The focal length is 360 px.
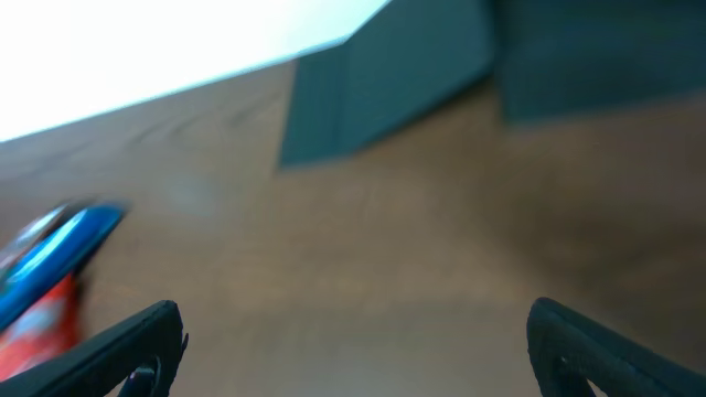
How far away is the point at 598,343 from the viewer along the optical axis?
0.230 ft

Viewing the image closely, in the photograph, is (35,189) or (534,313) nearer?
(534,313)

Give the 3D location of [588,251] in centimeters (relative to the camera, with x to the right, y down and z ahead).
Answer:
(16.7, 3.9, 24.9)

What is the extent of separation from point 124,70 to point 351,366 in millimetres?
603

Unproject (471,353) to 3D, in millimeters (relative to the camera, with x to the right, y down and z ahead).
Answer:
(84, 109, 247)

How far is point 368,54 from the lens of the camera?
1.368 ft

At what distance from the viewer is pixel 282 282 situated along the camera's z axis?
0.331m

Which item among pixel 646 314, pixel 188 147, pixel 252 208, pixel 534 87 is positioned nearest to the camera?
pixel 646 314

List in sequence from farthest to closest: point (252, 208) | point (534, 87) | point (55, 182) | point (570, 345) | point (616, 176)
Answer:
1. point (55, 182)
2. point (252, 208)
3. point (534, 87)
4. point (616, 176)
5. point (570, 345)

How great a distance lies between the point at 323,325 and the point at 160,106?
0.476 meters

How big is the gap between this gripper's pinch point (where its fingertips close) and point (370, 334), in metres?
0.199

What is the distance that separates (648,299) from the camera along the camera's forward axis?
224 mm

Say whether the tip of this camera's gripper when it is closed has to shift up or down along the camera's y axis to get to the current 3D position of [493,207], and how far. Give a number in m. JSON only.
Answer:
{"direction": "up", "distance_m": 0.026}

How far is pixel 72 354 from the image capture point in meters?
0.065

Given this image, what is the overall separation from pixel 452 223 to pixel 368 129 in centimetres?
13.1

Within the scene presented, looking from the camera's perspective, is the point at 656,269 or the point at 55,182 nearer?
the point at 656,269

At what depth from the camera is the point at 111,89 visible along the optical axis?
0.632 m

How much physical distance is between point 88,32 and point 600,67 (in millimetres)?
677

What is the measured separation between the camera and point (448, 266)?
11.08 inches

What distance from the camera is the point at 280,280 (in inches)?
13.11

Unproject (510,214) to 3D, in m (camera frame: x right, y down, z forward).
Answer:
(0.127, 0.014, 0.283)

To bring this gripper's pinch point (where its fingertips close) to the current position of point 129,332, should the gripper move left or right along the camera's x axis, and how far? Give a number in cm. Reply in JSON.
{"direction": "left", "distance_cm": 4.6}

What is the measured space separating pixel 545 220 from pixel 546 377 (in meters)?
0.210

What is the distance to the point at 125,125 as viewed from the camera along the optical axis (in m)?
0.596

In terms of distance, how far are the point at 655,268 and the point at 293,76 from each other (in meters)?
0.423

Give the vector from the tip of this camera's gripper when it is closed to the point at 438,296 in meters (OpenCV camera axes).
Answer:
(0.068, 0.041, 0.179)

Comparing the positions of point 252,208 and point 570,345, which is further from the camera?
point 252,208
